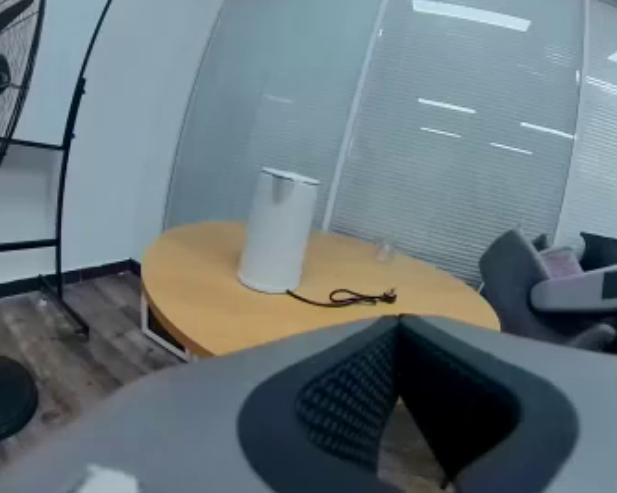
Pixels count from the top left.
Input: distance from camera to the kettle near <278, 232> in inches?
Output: 24.2
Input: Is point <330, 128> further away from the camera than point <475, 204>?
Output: yes
